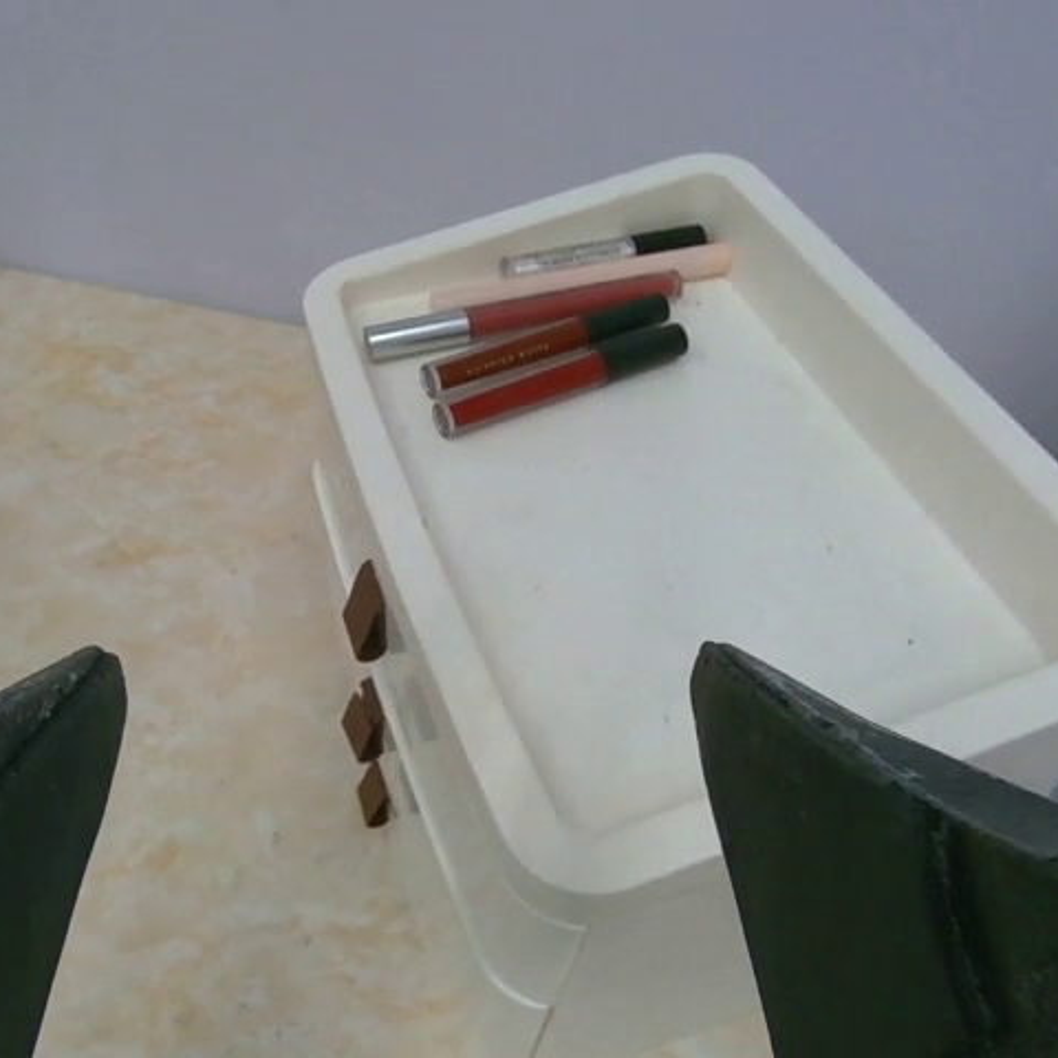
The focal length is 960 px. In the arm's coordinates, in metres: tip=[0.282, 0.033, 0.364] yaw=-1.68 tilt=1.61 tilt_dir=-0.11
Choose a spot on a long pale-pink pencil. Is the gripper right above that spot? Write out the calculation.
Long pale-pink pencil: pixel (702, 263)
Going straight down, the gripper lands: below the picture
Error right in the picture: about 0.121 m
Error up in the picture: about 0.270 m
Picture right, in the arm's axes = (cos(yaw), sin(yaw)) = (cos(-1.68), sin(-1.68)) = (-0.109, -0.994)
Picture up, in the arm's axes = (-sin(yaw), cos(yaw)) = (0.994, -0.109)
Move = error right * picture right + error up * picture up = 0.121 * (-0.109, -0.994) + 0.270 * (0.994, -0.109) = (0.255, -0.150) m
Target = tip + move = (0.282, 0.033) + (0.255, -0.150) = (0.537, -0.117) m
Distance to move = sqrt(0.255^2 + (-0.150)^2) = 0.296 m
Lined up (within 0.02 m)? 0.296 >= 0.02, so no
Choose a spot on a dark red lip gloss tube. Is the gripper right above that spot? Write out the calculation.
Dark red lip gloss tube: pixel (609, 362)
Going straight down, the gripper lands: below the picture
Error right in the picture: about 0.073 m
Error up in the picture: about 0.203 m
Picture right, in the arm's axes = (cos(yaw), sin(yaw)) = (cos(-1.68), sin(-1.68)) = (-0.109, -0.994)
Picture up, in the arm's axes = (-sin(yaw), cos(yaw)) = (0.994, -0.109)
Move = error right * picture right + error up * picture up = 0.073 * (-0.109, -0.994) + 0.203 * (0.994, -0.109) = (0.194, -0.095) m
Target = tip + move = (0.282, 0.033) + (0.194, -0.095) = (0.476, -0.062) m
Distance to move = sqrt(0.194^2 + (-0.095)^2) = 0.216 m
Lined up (within 0.02 m)? 0.216 >= 0.02, so no
